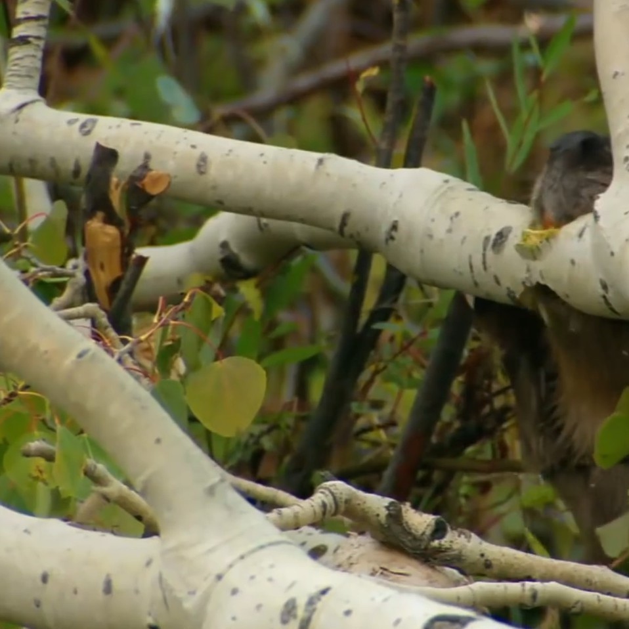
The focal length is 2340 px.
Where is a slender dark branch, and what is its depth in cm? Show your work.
Location: (379, 314)
Edges: (305, 493), (406, 0)
Size in the image = sqrt((406 - 305)^2 + (493 - 0)^2) = 503 px
True size ≈ 43.2 cm
Depth = focal length * true size / size in the image = 2340 * 43.2 / 503 = 201.0 cm
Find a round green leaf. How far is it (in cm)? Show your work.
Location: (226, 394)
Edges: (197, 416), (260, 367)
Size in the image = sqrt((260 - 197)^2 + (416 - 367)^2) = 80 px
True size ≈ 5.3 cm
Depth = focal length * true size / size in the image = 2340 * 5.3 / 80 = 155.0 cm
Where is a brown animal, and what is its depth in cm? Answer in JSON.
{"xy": [614, 351], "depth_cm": 181.1}
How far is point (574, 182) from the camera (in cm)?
178.7
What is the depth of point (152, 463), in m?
1.282
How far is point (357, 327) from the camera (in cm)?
202.4
